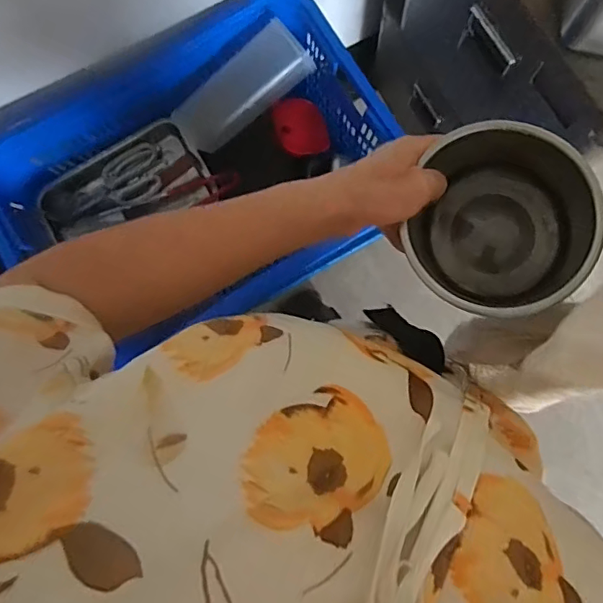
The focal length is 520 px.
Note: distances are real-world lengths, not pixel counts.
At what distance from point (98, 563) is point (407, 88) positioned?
106.9 centimetres

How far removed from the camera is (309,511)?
242 millimetres

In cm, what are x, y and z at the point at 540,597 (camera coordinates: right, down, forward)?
(10.3, 12.2, 24.3)

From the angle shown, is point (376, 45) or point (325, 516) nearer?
point (325, 516)

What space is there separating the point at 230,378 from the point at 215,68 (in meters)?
0.795

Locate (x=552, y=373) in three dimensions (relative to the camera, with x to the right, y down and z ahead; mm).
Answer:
(149, 40, 311)

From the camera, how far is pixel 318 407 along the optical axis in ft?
0.874

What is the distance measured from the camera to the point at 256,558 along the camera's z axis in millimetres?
225

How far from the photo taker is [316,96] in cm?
95.6

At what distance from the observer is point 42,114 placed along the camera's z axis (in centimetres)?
88.1

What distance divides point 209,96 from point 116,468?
83.6 cm

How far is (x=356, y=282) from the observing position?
1300 millimetres

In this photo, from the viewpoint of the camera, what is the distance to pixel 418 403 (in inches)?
11.23

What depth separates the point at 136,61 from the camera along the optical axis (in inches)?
34.67

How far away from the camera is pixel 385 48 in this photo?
3.509ft

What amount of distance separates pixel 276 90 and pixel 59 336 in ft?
2.299

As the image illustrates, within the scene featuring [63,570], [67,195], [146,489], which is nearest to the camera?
[63,570]

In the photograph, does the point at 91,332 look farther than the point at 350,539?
Yes

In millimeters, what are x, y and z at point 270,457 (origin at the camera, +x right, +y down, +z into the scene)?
(-12, 64, 246)

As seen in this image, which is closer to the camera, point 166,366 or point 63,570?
point 63,570

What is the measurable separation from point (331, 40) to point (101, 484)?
2.675 feet

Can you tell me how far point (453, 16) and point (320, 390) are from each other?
0.683 m

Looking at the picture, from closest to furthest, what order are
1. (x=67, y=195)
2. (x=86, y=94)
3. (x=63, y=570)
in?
(x=63, y=570)
(x=86, y=94)
(x=67, y=195)
